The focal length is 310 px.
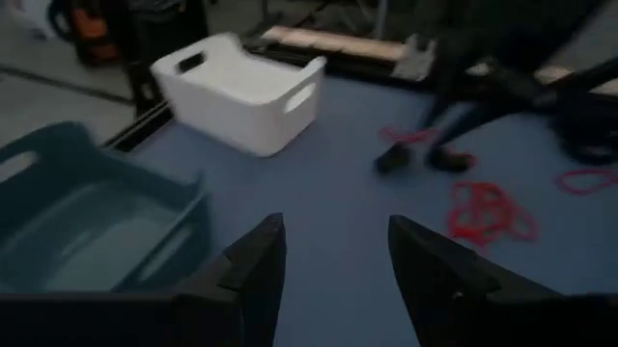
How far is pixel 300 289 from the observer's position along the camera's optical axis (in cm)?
26.5

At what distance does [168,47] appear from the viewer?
6.853 feet

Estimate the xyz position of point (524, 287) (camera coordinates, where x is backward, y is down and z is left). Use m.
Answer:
(-0.060, 0.022, -0.041)

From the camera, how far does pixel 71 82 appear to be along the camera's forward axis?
2330mm

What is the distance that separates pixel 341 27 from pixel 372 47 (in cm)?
266.8

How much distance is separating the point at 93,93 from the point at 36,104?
34.7 centimetres

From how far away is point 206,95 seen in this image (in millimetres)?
364

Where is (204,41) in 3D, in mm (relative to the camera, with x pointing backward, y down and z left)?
(-464, -201, 160)

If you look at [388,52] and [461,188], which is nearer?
[461,188]

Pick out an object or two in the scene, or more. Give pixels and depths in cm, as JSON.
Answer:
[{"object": "teal basket", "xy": [87, 222], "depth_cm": 31.2}]

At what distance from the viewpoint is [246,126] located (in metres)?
0.36

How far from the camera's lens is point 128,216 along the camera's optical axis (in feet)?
1.04

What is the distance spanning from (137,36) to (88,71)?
1095 millimetres

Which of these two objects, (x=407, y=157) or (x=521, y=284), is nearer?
(x=521, y=284)

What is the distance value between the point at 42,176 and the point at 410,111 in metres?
0.46

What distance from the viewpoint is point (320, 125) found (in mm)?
440

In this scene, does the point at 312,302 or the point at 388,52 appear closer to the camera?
the point at 312,302

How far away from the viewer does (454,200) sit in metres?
0.34
